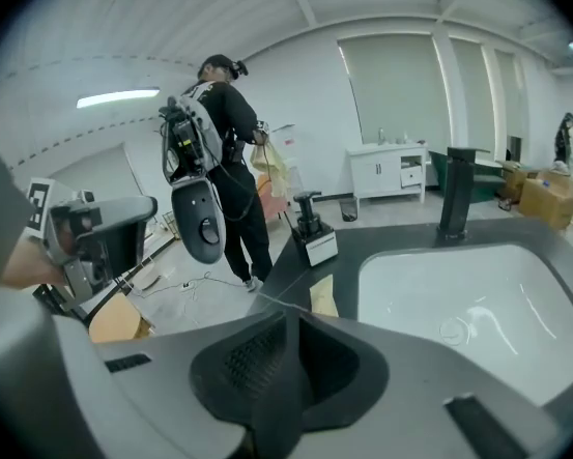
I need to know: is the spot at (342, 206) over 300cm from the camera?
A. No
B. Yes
A
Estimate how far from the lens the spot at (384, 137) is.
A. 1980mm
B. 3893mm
A
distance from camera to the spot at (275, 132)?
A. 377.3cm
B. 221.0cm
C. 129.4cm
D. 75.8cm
B
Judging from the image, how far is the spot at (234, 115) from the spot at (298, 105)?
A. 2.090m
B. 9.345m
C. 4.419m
A
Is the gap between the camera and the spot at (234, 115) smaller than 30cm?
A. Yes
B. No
B
